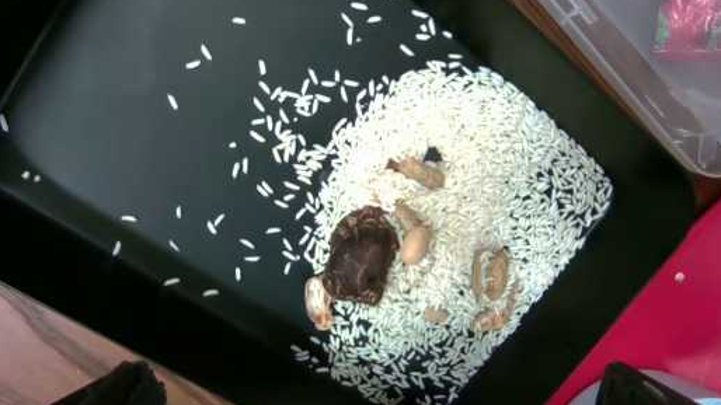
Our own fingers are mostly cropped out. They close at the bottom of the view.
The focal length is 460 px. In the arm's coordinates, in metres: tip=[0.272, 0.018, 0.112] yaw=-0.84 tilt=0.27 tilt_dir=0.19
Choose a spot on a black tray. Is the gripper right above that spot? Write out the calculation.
Black tray: pixel (41, 251)
Where the gripper would land: (345, 257)
Error right in the image ≈ -0.118 m
Error up in the image ≈ 0.004 m
Image right, in the arm's axes = (cos(yaw), sin(yaw)) = (cos(-0.84), sin(-0.84)) = (0.667, -0.745)
Image up, in the arm's axes = (-sin(yaw), cos(yaw)) = (0.745, 0.667)
Move = error right · image right + error up · image up = -0.118 · (0.667, -0.745) + 0.004 · (0.745, 0.667) = (-0.076, 0.091) m
Target = tip + move = (0.272, 0.018) + (-0.076, 0.091) = (0.196, 0.109) m
Distance to move = √((-0.076)² + 0.091²) = 0.119 m
Lined up (within 0.02 m)? 0.119 ≥ 0.02, so no
